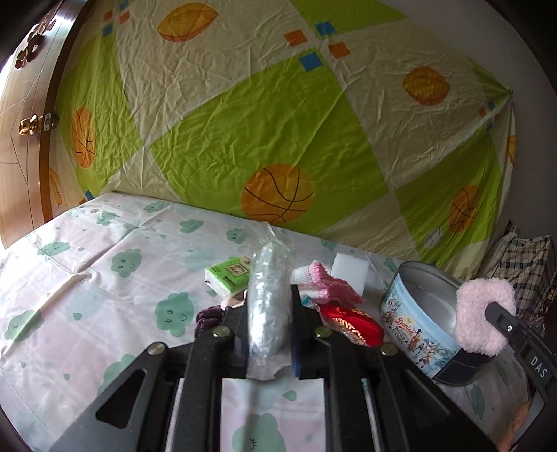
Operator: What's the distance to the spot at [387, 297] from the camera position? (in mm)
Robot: Estimated at 297 mm.
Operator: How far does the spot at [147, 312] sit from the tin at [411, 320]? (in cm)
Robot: About 32.2 cm, straight-line.
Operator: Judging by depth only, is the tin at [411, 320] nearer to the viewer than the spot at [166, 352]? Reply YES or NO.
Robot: NO
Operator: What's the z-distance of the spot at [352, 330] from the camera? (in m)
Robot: Its depth is about 0.196 m.
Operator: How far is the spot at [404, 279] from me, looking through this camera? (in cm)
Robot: I'd say 37.1 cm.
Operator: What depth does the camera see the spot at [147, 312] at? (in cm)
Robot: 19.7 cm, roughly.
